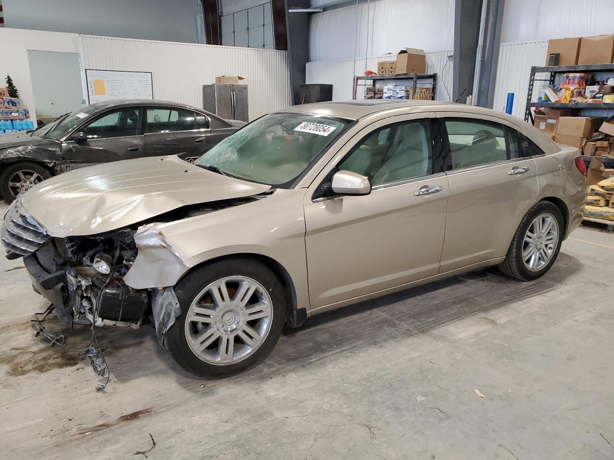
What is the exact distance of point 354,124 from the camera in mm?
2971

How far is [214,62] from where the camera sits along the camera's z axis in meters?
13.5

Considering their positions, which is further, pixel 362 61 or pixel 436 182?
pixel 362 61

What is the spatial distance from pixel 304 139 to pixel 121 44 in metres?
10.7

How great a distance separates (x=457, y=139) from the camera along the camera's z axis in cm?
337

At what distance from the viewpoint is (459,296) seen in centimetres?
382

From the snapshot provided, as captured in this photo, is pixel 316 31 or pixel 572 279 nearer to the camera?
pixel 572 279

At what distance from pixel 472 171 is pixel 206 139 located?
496 cm

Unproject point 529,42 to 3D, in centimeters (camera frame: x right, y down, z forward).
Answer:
(409, -345, 854)

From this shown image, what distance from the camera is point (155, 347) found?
300cm

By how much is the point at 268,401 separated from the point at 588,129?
6.93m

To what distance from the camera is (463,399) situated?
2529 mm

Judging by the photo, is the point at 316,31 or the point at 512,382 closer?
the point at 512,382

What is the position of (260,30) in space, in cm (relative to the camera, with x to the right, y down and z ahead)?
(-159, -685, 1598)

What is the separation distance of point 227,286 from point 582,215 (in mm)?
3408

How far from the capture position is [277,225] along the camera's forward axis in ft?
8.50

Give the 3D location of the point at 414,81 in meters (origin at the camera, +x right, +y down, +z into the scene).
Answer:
(2.34, -3.24, 10.10)

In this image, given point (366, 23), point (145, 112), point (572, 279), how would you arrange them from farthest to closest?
point (366, 23) > point (145, 112) > point (572, 279)

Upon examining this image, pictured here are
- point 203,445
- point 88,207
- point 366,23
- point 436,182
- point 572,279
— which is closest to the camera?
point 203,445

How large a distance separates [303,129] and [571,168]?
2.46 metres

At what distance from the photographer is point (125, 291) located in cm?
247

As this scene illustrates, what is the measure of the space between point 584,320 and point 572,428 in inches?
55.3

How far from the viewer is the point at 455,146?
3.34m
